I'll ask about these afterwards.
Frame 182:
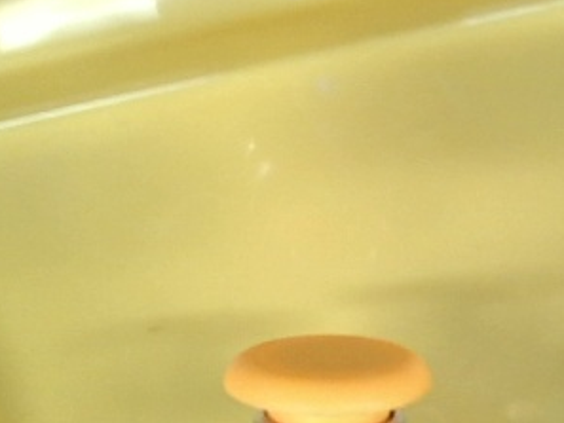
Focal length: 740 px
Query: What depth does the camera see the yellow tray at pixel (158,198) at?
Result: 19.6 centimetres.
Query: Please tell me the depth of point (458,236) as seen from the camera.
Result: 19.2 centimetres.
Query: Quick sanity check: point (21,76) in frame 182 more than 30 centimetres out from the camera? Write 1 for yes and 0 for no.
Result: 0
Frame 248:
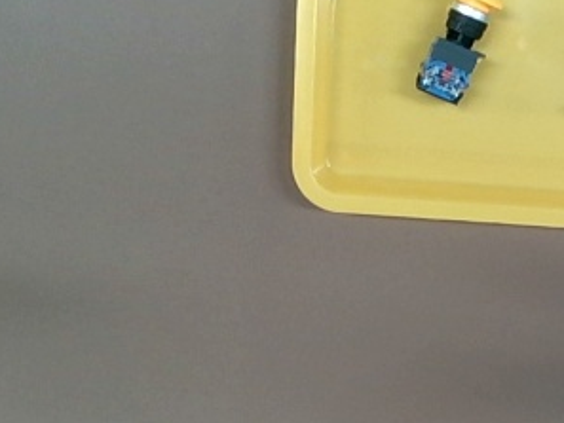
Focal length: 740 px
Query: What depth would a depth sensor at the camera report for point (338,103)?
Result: 57.2 centimetres.
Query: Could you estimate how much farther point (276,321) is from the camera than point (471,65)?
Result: 8.7 centimetres.
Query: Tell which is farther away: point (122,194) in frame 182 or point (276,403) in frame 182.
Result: Point (122,194) in frame 182.
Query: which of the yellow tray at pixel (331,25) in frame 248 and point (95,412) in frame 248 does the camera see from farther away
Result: Point (95,412) in frame 248.
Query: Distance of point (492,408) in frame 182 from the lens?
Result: 20.2 centimetres.
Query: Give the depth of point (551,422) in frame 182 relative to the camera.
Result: 20.1 centimetres.
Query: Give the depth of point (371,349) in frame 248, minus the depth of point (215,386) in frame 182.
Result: 40.2 centimetres.
